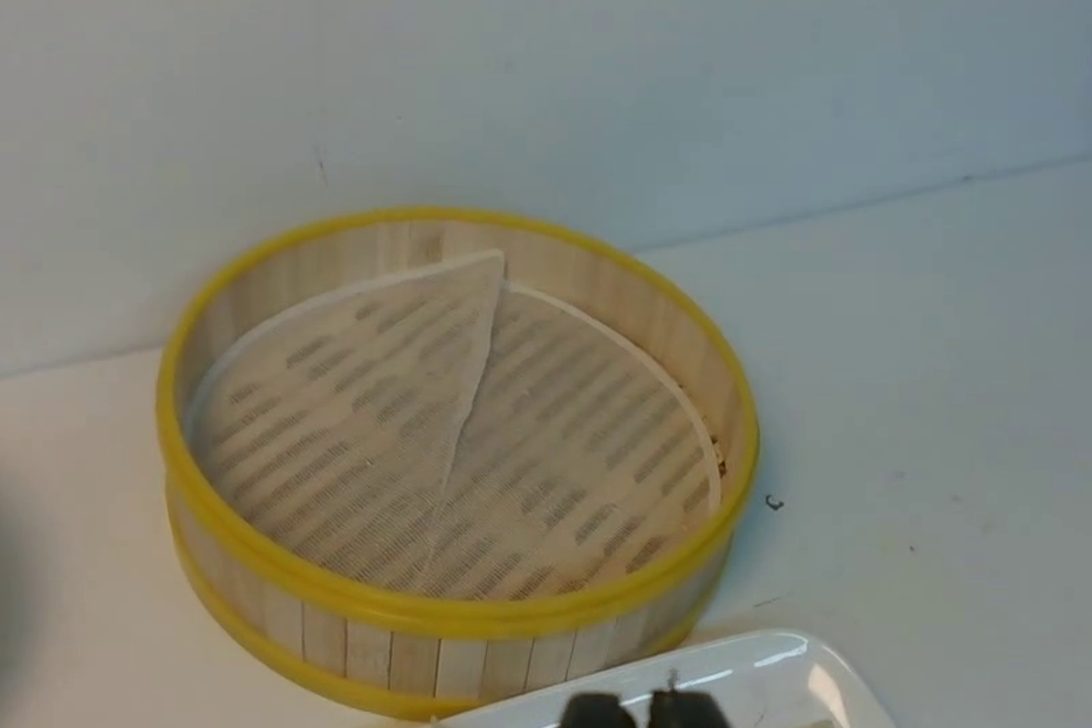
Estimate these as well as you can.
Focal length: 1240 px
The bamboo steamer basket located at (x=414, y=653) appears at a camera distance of 46.9 centimeters.
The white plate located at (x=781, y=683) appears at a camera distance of 53.0 centimeters.
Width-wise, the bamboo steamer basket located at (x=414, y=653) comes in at 25.5 centimeters.
